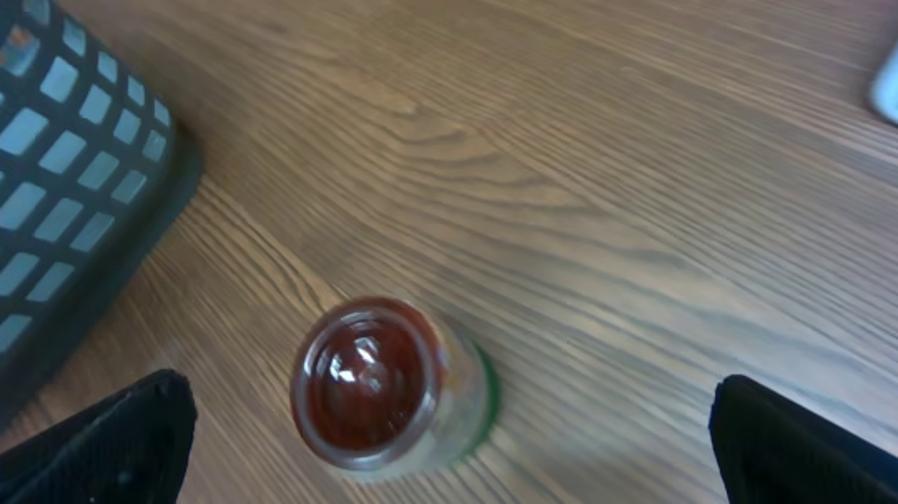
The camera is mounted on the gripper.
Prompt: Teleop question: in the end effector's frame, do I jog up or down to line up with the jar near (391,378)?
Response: down

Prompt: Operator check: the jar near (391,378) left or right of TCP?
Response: left

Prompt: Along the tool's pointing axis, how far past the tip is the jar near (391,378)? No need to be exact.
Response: 3 inches

